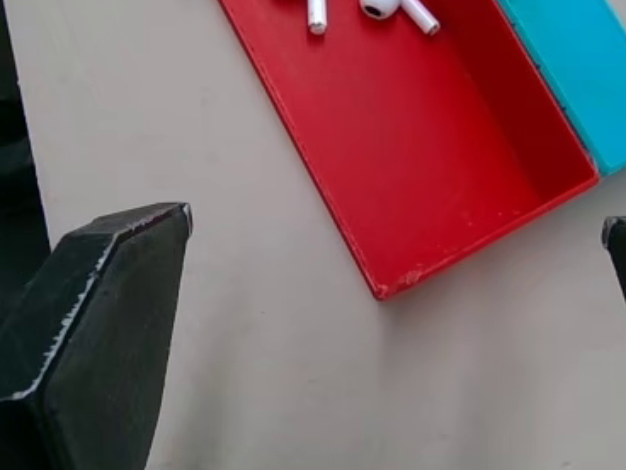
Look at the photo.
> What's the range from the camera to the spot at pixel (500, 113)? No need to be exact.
Around 23 centimeters.
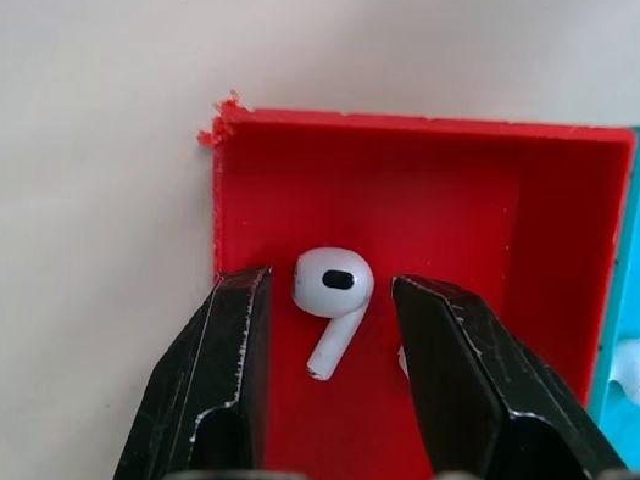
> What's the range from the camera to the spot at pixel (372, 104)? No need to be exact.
Around 11 centimeters.
